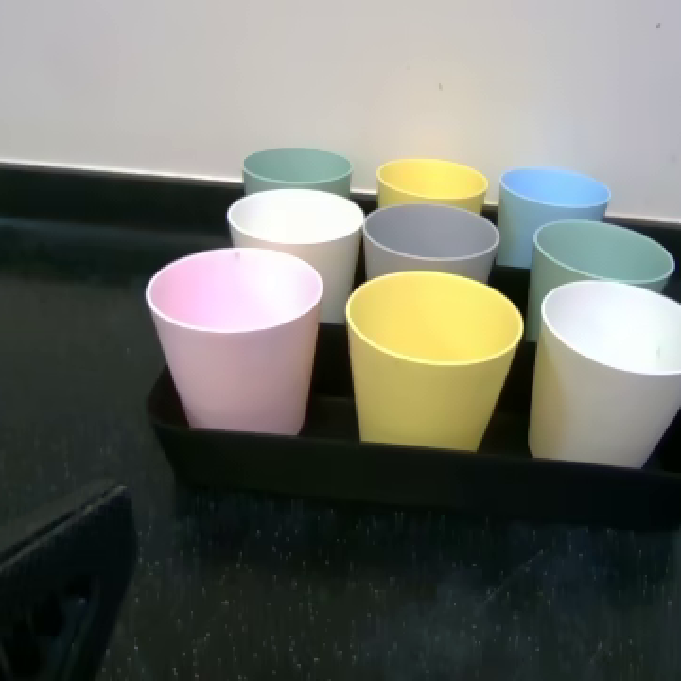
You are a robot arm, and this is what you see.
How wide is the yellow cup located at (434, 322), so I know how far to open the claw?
2.5 inches.

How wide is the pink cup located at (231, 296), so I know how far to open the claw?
2.6 inches.

